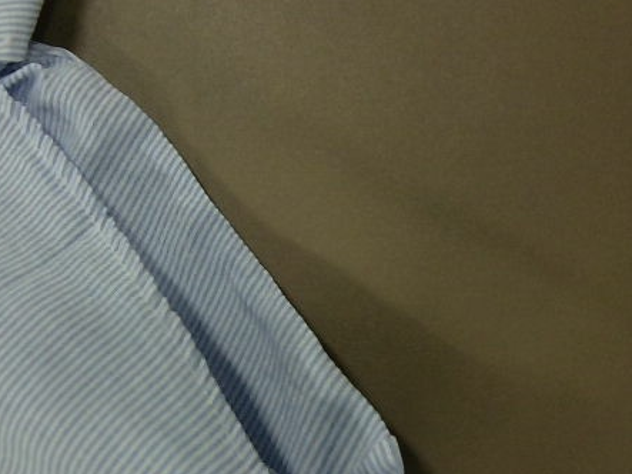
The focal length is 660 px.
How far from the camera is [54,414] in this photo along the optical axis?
0.179m

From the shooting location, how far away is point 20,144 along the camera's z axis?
0.664ft

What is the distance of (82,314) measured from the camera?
0.613ft

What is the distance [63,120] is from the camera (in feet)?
0.677

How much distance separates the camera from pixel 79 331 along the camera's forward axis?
7.30 inches

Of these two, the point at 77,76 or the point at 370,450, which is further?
the point at 77,76

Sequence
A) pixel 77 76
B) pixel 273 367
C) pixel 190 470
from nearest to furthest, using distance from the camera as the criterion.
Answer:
pixel 190 470, pixel 273 367, pixel 77 76

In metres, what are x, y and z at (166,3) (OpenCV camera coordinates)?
(-0.050, -0.078, 0.221)

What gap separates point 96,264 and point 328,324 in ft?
0.233

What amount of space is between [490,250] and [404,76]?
5.8 centimetres

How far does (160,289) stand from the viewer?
0.640 ft

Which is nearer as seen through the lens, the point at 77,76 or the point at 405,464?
the point at 405,464

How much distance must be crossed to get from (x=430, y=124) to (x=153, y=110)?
0.090m

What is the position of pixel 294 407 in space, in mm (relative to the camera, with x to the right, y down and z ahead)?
(-6, 47, 182)

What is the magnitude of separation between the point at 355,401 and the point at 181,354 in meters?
0.049

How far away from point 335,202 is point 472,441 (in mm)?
79

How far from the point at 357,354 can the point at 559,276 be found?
0.060 m

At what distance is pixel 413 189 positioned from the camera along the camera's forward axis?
0.196 metres

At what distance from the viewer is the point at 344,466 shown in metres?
0.173

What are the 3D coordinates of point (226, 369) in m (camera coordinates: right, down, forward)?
(-0.026, 0.038, 0.189)

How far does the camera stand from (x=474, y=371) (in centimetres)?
18.7

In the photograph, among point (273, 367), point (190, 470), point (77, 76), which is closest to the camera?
point (190, 470)
